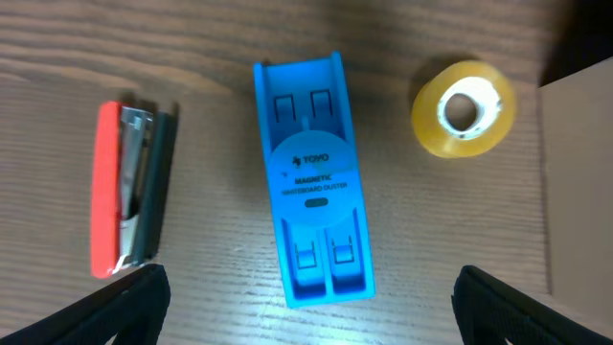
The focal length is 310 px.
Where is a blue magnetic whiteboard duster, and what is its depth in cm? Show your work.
Pixel: (301, 87)
Endpoints: (297, 62), (332, 302)
Apparent size = √((332 - 297)² + (302 - 62)²) = 243 px
Real size ≈ 14.3 cm
Depth = focal length · real size / apparent size = 310 · 14.3 / 243 = 18.2 cm
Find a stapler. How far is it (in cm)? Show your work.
Pixel: (137, 130)
Endpoints: (114, 272), (139, 108)
Apparent size = √((139 - 114)² + (272 - 108)²) = 166 px
Real size ≈ 9.7 cm
Depth = focal length · real size / apparent size = 310 · 9.7 / 166 = 18.1 cm
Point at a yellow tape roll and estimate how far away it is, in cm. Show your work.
Pixel: (471, 80)
Endpoints: (436, 77), (492, 146)
Apparent size = √((492 - 436)² + (146 - 77)²) = 89 px
Real size ≈ 5.2 cm
Depth = focal length · real size / apparent size = 310 · 5.2 / 89 = 18.1 cm
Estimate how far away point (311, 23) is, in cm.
19.9
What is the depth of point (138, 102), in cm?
19.9
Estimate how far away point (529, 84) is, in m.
0.20
